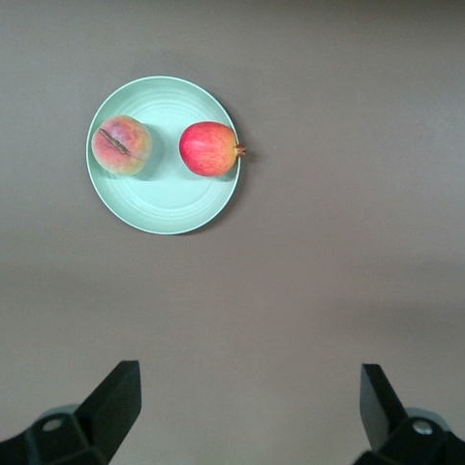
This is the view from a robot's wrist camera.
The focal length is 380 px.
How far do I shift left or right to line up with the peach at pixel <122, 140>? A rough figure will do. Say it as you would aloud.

one hundred ninety-seven millimetres to the left

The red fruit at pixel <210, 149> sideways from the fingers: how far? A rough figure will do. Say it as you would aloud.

seventy-five millimetres to the left

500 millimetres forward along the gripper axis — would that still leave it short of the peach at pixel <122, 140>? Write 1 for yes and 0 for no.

0

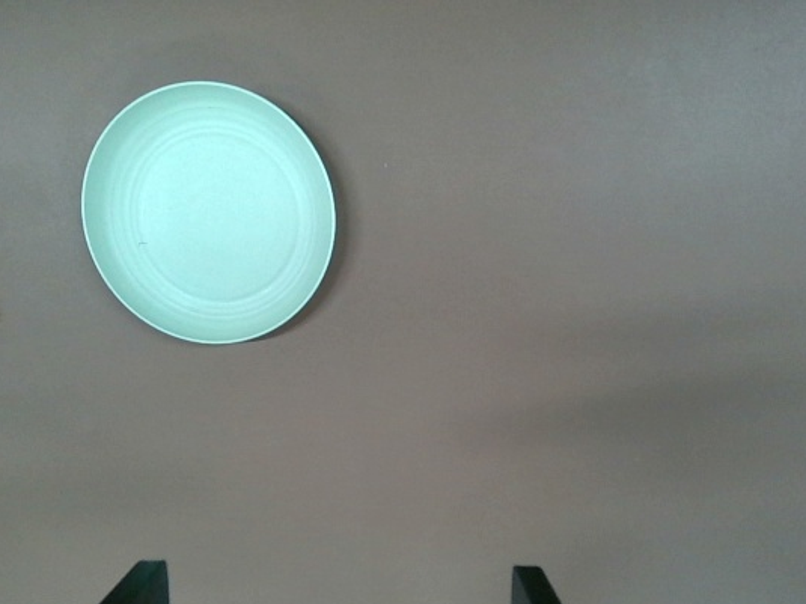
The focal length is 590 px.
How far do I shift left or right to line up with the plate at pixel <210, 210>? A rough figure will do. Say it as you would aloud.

one hundred forty-four millimetres to the left

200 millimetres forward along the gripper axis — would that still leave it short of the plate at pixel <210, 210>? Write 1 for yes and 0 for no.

1

